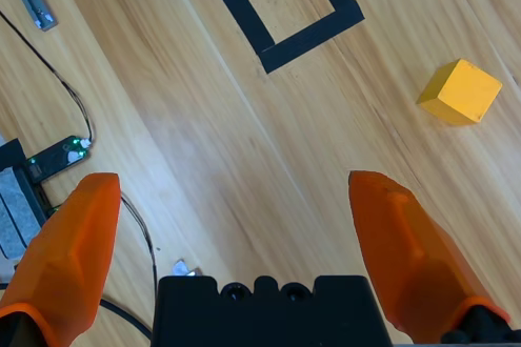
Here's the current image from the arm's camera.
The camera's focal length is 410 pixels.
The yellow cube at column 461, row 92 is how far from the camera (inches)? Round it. 13 in
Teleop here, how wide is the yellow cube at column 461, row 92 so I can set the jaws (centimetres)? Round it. 5 cm
